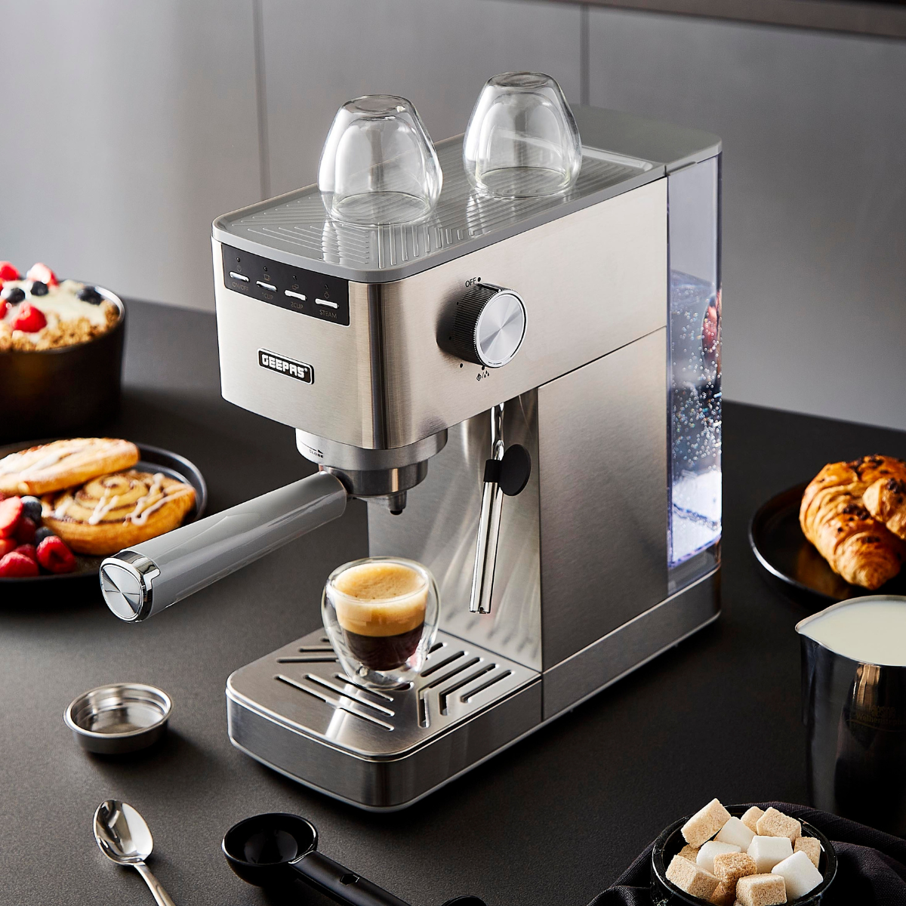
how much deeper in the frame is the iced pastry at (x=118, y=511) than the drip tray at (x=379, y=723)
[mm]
Close to 237 mm.
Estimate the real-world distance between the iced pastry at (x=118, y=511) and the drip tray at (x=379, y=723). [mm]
It's about 320 mm.
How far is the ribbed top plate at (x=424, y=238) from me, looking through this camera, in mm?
About 1010 mm.
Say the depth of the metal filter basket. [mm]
I'd estimate 1153 mm.
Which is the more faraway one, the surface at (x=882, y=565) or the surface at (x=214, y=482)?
The surface at (x=214, y=482) is further.
